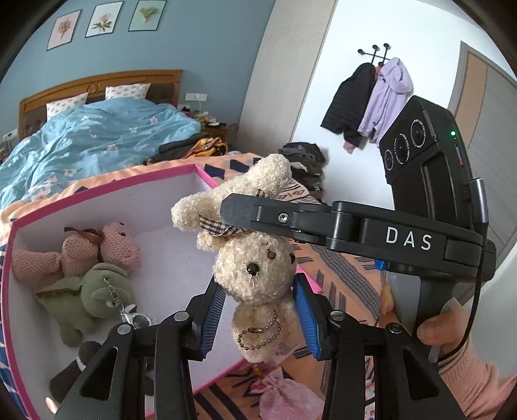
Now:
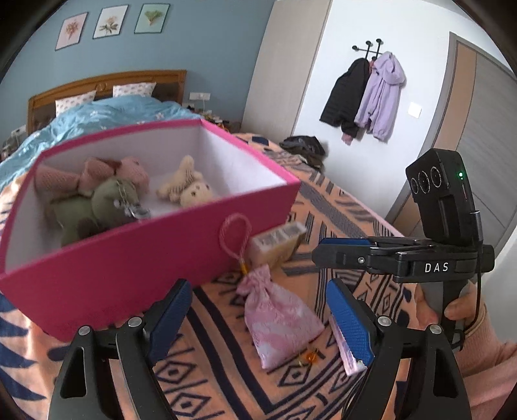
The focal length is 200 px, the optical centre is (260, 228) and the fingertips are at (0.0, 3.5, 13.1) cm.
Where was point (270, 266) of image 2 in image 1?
[282, 364]
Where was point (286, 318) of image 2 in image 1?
[297, 414]
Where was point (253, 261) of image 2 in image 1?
[266, 365]
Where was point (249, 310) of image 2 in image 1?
[264, 408]
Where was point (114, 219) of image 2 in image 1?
[110, 314]
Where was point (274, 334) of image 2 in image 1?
out of view
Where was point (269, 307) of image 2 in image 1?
[283, 407]
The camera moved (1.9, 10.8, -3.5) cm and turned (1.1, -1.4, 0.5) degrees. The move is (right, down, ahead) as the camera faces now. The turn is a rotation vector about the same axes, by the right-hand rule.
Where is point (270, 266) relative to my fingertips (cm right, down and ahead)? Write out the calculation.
In image 1: (282, 364)
Lens distortion: too large to triangulate
Depth by eye ≈ 22.4 cm
Right of the camera ≈ 1.2 cm
Down from the camera ≈ 4.4 cm
From the fingertips = (right, down, depth) − fingertips = (1.2, 4.4, 22.4) − (0.0, 3.5, 13.1) = (1.2, 0.9, 9.3) cm
Between the fingers? no
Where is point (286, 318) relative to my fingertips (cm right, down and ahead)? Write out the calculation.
In image 1: (297, 414)
Lens distortion: too large to triangulate
Depth by eye ≈ 16.3 cm
Right of the camera ≈ 2.3 cm
Down from the camera ≈ 8.0 cm
From the fingertips = (right, down, depth) − fingertips = (2.3, 8.0, 16.3) − (0.0, 3.5, 13.1) = (2.3, 4.5, 3.2) cm
Between the fingers? no
